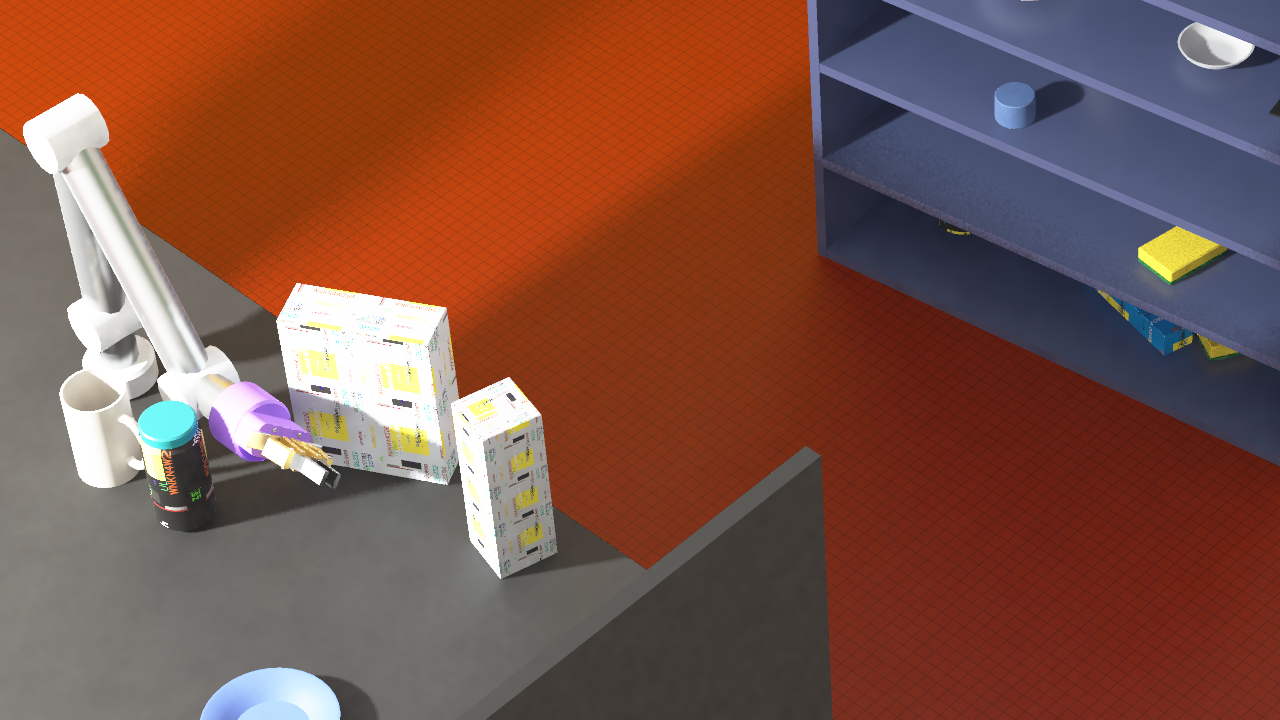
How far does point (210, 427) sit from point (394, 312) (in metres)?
0.23

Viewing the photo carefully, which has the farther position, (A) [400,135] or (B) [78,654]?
(A) [400,135]

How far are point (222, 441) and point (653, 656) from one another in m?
0.66

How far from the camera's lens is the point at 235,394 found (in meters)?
3.88

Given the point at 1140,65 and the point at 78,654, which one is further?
the point at 1140,65

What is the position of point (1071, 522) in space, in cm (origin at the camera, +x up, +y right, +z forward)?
(-22.1, 58.7, 504.0)

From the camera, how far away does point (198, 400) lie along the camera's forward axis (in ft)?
12.88

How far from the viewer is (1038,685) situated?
4.83 metres

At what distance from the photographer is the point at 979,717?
4.80 metres

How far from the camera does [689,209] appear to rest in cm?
555.7

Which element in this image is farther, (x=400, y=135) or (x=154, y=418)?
(x=400, y=135)

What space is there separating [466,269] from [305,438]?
1.63 metres

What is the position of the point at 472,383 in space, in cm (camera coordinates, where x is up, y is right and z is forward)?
(-3.4, -24.0, 531.4)

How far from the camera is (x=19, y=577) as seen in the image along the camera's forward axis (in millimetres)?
3897

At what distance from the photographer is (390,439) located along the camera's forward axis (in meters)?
3.93

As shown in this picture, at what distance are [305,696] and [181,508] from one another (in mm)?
285

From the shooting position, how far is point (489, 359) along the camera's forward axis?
5348 millimetres
